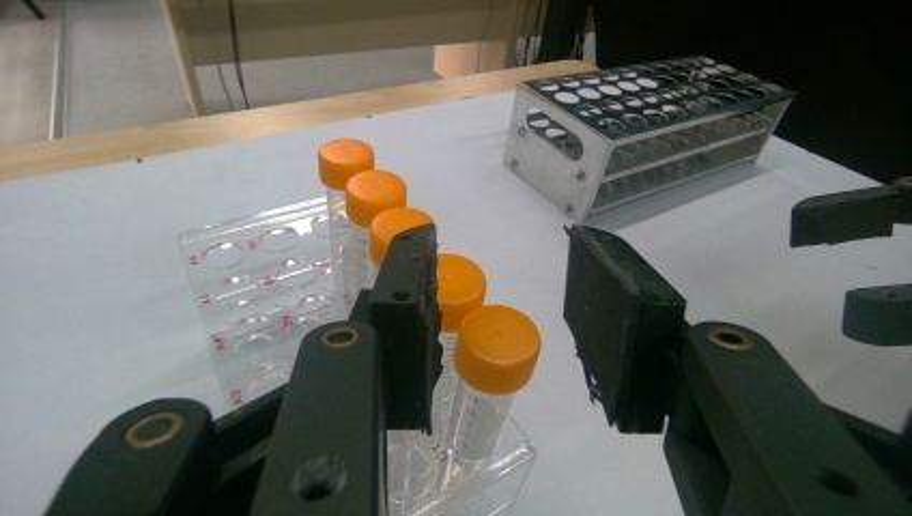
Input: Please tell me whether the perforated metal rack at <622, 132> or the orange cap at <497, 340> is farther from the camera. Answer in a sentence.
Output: When the perforated metal rack at <622, 132> and the orange cap at <497, 340> are compared by camera distance, the farther is the perforated metal rack.
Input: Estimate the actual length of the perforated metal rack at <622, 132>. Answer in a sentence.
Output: At its longest, the perforated metal rack at <622, 132> measures roughly 26.1 cm.
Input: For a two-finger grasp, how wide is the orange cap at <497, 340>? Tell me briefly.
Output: Measured across, the orange cap at <497, 340> comes to 1.9 cm.
